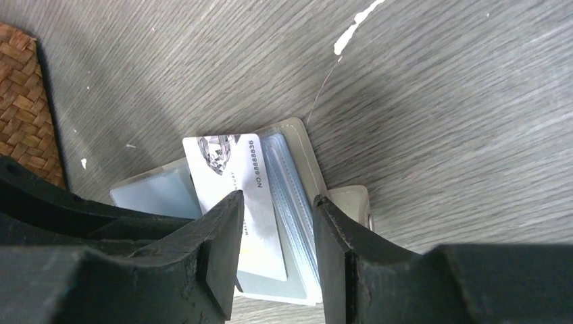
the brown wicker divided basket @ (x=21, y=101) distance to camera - 205mm
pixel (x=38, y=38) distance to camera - 208mm
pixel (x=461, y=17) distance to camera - 105mm
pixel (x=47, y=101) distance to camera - 229mm
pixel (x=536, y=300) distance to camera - 30mm
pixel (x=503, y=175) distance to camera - 116mm
